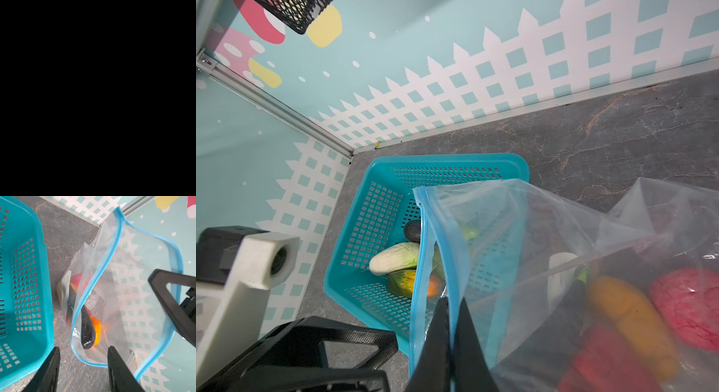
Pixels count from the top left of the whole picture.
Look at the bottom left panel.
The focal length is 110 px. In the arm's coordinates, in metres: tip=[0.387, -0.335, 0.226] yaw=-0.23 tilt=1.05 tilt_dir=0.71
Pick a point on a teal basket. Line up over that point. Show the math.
Teal basket: pixel (43, 301)
Where the gripper would land: (13, 339)
Error right in the picture: about 0.014 m
Error up in the picture: about 0.061 m
Picture right, in the arm's axes = (cos(yaw), sin(yaw)) = (cos(-0.23), sin(-0.23)) = (0.974, -0.228)
Picture up, in the arm's axes = (-sin(yaw), cos(yaw)) = (0.228, 0.974)
Move = error right * picture right + error up * picture up = 0.014 * (0.974, -0.228) + 0.061 * (0.228, 0.974) = (0.028, 0.056) m
Target = tip + move = (0.387, -0.335) + (0.028, 0.056) = (0.415, -0.279) m
Distance to move = sqrt(0.028^2 + 0.056^2) = 0.063 m
Lined up already (within 0.02 m)? 0.063 >= 0.02, so no
